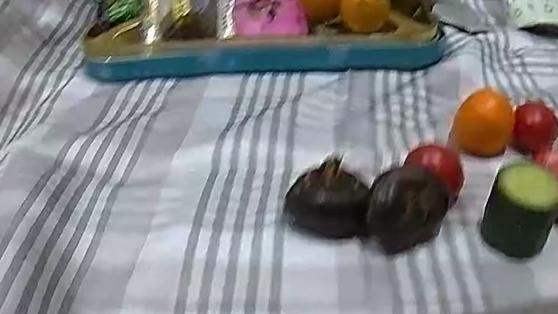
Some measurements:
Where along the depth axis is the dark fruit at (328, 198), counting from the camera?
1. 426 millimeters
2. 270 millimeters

2

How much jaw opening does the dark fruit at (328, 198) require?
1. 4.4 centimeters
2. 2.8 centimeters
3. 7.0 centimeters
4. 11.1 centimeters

1

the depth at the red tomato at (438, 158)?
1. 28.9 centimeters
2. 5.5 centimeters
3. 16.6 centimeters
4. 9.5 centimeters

1

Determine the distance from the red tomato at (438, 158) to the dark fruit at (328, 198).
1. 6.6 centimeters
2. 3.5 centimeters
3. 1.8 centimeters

1

